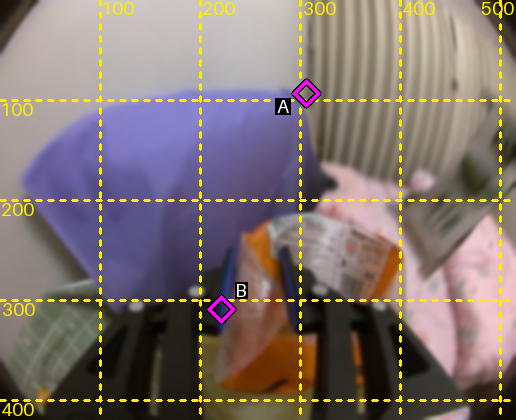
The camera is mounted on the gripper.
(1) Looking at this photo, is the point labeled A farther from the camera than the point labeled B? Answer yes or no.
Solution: yes
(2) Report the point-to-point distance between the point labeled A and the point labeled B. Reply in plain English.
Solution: Just about 192.3 centimetres.
